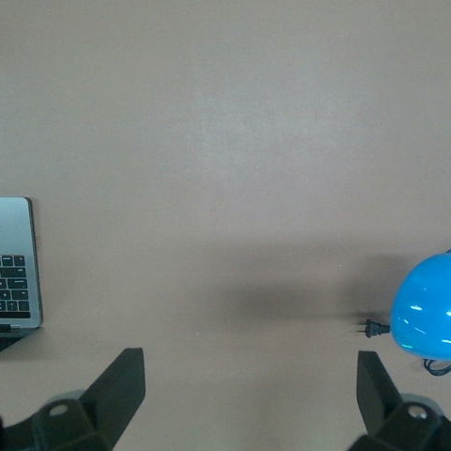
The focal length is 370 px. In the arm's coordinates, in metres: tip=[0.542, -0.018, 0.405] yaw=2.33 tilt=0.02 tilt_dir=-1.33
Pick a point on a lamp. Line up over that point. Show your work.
Lamp: at (450, 315)
Spot straight below the gripper: (272, 236)
Error right in the picture ≈ 0.174 m
Error up in the picture ≈ -0.046 m
Picture right, in the arm's axes = (cos(yaw), sin(yaw)) = (cos(2.33), sin(2.33)) = (-0.688, 0.725)
Picture up, in the arm's axes = (-sin(yaw), cos(yaw)) = (-0.725, -0.688)
Move = error right × picture right + error up × picture up = 0.174 × (-0.688, 0.725) + (-0.046) × (-0.725, -0.688) = (-0.086, 0.158) m
New position = tip + move = (0.542, -0.018) + (-0.086, 0.158) = (0.456, 0.140) m
Length of the move = √((-0.086)² + 0.158²) = 0.180 m
Lined up before the move (within 0.02 m)? 0.180 ≥ 0.02, so no
